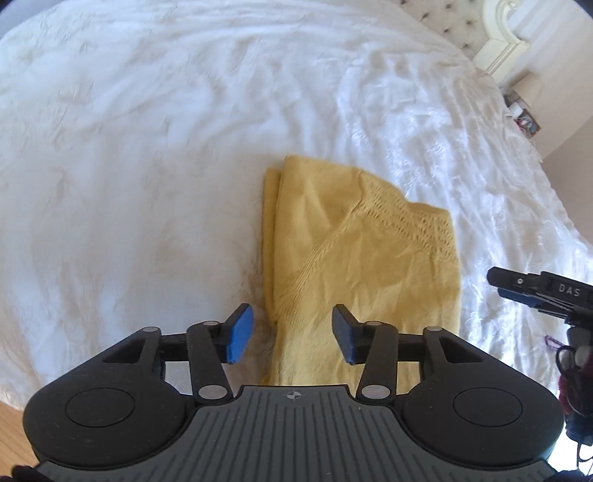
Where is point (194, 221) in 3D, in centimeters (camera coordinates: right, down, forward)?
(-7.9, -2.0, 20.8)

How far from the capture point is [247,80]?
0.313 m

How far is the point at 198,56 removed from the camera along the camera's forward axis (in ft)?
0.992

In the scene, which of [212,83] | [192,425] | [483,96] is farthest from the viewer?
[483,96]

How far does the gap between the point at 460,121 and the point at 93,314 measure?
792mm

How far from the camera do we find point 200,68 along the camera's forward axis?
0.294m

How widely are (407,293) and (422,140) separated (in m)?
0.308

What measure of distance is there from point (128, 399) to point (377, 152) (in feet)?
1.193

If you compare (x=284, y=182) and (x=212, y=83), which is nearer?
(x=284, y=182)

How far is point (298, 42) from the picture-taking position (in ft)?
1.362

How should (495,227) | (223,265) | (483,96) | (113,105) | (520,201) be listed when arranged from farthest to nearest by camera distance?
(483,96), (520,201), (495,227), (113,105), (223,265)

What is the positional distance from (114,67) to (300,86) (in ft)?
0.862

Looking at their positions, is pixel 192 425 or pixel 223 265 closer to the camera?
pixel 192 425

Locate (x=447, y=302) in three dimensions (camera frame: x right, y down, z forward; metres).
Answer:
(0.156, 0.057, 0.242)

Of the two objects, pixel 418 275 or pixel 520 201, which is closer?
pixel 418 275

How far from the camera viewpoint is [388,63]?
0.534 meters

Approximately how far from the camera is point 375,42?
608 millimetres

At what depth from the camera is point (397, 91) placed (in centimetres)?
46.1

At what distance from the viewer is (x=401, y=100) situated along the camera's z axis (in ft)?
1.470

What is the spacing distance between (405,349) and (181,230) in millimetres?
176

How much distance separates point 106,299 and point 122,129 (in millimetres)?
169

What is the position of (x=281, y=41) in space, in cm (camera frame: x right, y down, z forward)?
(-2.1, -37.0, 39.4)

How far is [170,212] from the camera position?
0.203 meters
